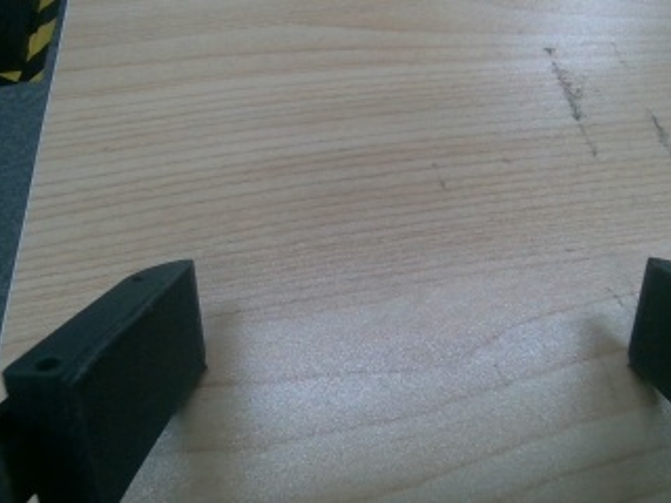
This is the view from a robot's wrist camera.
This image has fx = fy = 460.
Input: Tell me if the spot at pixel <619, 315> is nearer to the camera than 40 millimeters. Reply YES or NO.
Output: NO
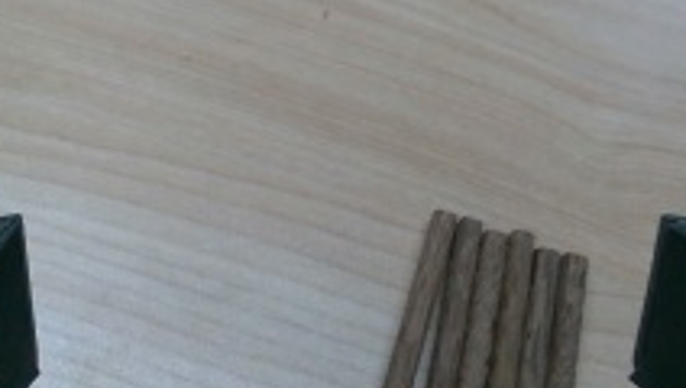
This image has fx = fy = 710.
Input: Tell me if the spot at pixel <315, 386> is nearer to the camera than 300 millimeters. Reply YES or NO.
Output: YES
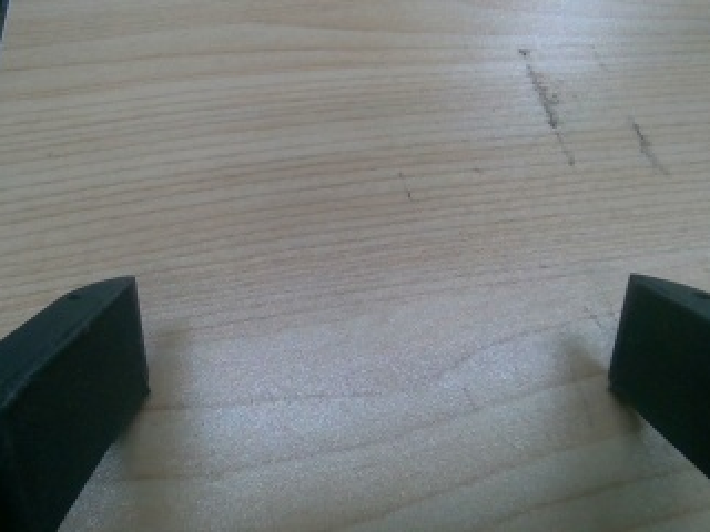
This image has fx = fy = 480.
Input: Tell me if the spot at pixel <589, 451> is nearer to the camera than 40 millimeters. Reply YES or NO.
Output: NO
